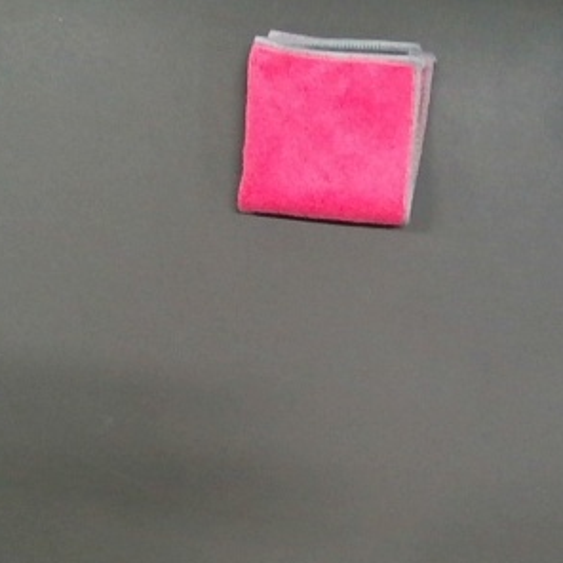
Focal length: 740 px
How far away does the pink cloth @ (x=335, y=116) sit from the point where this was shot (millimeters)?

500 millimeters

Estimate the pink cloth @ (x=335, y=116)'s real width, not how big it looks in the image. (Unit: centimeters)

11.9 centimeters

